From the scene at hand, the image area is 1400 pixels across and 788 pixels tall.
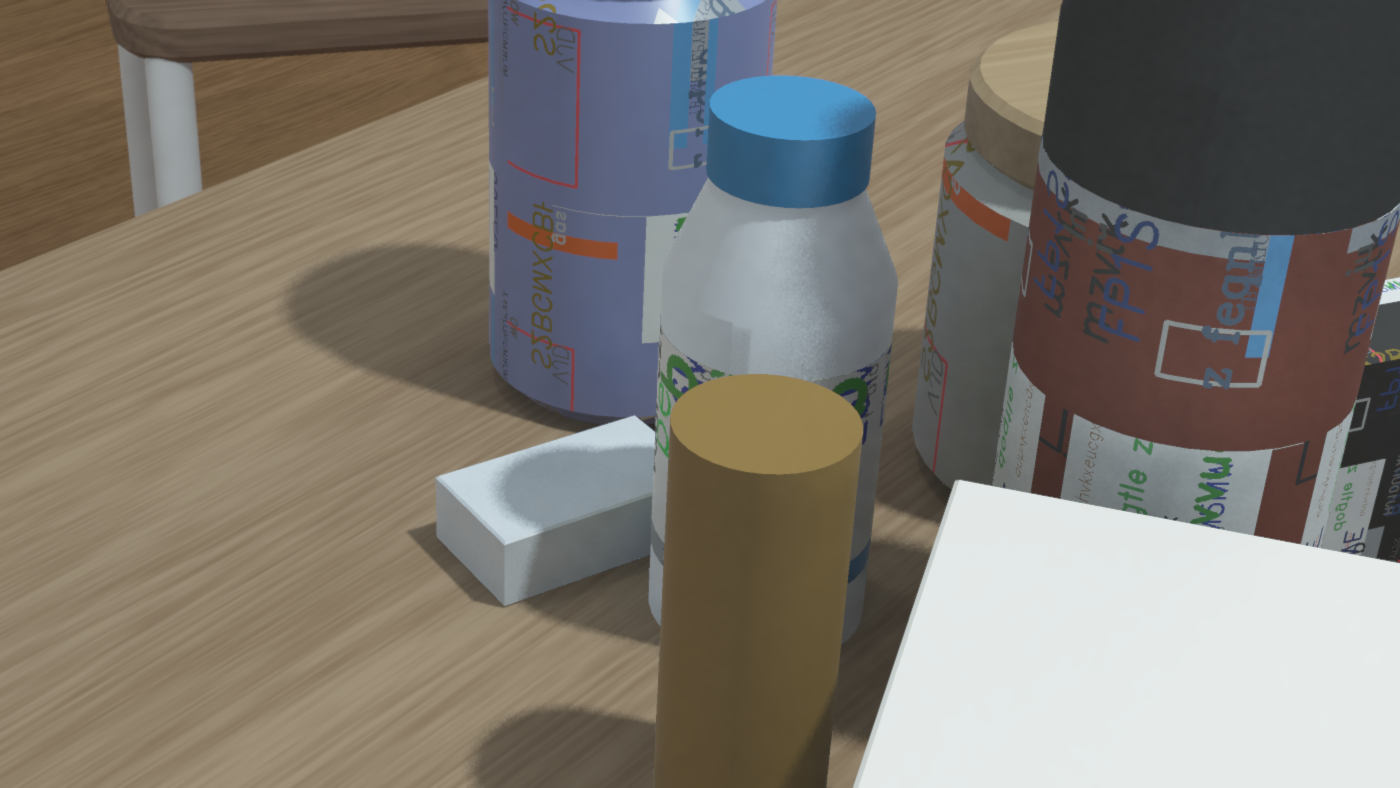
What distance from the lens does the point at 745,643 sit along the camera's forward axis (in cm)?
33.6

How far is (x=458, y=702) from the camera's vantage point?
0.392m

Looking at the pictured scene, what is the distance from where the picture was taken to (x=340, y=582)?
0.424m

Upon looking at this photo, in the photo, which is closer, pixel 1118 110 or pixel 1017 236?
pixel 1118 110

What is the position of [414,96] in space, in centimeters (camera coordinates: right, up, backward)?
(-32.3, 33.6, -233.0)

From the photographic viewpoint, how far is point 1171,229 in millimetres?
322

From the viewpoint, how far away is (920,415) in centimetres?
46.4

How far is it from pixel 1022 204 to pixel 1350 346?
0.302 feet

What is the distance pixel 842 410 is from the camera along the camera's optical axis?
1.107 feet

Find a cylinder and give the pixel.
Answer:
(754,582)

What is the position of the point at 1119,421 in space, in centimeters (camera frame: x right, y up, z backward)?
(7.0, -0.5, -34.2)

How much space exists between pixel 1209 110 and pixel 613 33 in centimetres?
15.3

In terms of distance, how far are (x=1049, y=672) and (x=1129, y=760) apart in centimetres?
2.0

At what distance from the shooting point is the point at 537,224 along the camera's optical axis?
456mm

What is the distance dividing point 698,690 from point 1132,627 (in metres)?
0.077

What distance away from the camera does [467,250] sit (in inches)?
21.92

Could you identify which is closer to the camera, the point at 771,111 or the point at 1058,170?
the point at 1058,170

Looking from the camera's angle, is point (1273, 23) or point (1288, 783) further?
point (1273, 23)
